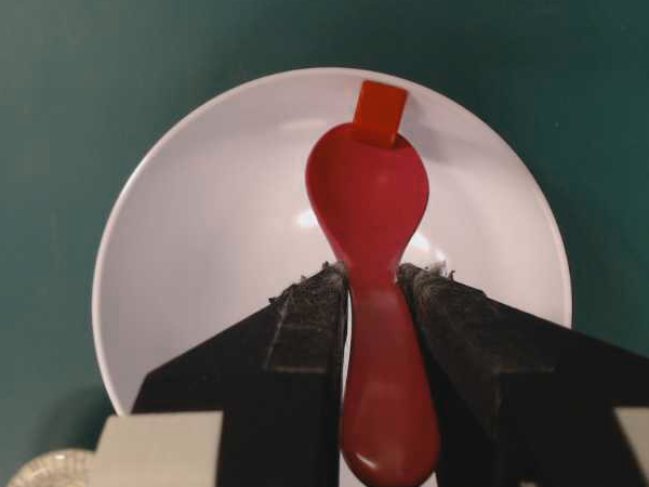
depth reading for pixel (x=120, y=56) (millimeters) ... 288
distance from camera to pixel (x=460, y=239) (millimeters) ... 263
distance from pixel (x=2, y=357) to pixel (x=477, y=2) (millimeters) ... 244
pixel (x=93, y=137) depth from viewpoint (millimeters) ... 289
pixel (x=2, y=357) camera depth (millimeters) ... 294
